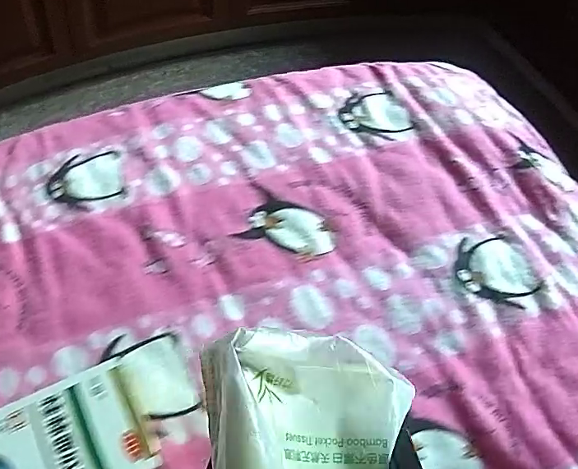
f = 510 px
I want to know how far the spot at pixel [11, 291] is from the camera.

The distance from the camera to the spot at pixel [11, 291] is 24.5 cm.

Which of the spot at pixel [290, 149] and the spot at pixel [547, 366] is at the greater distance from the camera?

Out of the spot at pixel [290, 149] and the spot at pixel [547, 366], the one further from the camera is the spot at pixel [290, 149].

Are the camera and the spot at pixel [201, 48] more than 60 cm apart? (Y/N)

Y.

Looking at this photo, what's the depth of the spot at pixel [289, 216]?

The camera depth at the spot at pixel [289, 216] is 28.6 cm.

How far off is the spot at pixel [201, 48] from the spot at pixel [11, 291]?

Going straight from the spot at pixel [11, 291] to the spot at pixel [201, 48] covers 115.3 cm.

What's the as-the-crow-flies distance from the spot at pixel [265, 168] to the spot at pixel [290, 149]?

The vector from the spot at pixel [265, 168] to the spot at pixel [290, 149] has a length of 2.3 cm.

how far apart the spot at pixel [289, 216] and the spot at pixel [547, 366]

The actual distance between the spot at pixel [289, 216] and the spot at pixel [547, 366] is close to 16.4 cm.

